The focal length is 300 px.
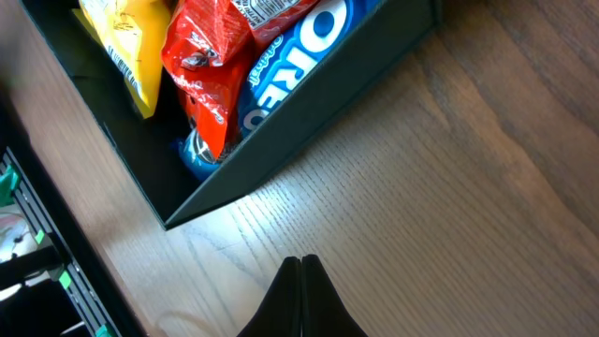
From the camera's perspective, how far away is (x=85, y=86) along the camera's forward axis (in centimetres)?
19.6

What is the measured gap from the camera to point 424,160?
182 millimetres

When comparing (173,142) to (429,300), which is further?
(173,142)

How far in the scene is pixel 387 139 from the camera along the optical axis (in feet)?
0.623

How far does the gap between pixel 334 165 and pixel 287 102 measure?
89 millimetres

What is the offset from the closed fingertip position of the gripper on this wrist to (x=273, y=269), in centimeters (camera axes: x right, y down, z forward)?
(-1.9, 4.9, 15.3)

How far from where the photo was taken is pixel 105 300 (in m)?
0.351

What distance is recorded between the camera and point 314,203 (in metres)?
0.221

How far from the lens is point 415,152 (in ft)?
0.603

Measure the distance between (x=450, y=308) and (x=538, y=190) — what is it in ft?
0.291

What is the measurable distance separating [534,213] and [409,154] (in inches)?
2.82

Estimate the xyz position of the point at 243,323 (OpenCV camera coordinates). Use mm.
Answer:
(-48, 142, 274)

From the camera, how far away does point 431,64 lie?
0.171 meters

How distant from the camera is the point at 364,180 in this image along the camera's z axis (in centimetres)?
20.1

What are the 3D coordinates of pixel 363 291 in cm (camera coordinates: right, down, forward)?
(4.8, 8.9, 21.5)

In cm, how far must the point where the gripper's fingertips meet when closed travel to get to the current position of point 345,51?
8.7

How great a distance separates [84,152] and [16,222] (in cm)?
18.7

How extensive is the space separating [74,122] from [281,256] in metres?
0.283

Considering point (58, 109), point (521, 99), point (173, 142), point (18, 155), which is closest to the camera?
point (521, 99)

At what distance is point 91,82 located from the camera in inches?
7.93

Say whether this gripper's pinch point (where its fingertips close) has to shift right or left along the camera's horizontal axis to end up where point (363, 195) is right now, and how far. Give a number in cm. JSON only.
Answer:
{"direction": "right", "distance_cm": 4.5}

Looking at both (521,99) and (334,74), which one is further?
(521,99)

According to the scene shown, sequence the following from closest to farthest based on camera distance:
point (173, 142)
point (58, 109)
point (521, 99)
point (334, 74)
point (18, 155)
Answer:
point (334, 74)
point (521, 99)
point (173, 142)
point (58, 109)
point (18, 155)

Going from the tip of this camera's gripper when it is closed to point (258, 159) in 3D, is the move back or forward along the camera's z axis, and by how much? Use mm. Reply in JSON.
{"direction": "forward", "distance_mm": 85}

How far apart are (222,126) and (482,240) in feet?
0.539

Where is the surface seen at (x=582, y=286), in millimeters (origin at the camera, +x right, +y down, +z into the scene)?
(150, 63, 159)
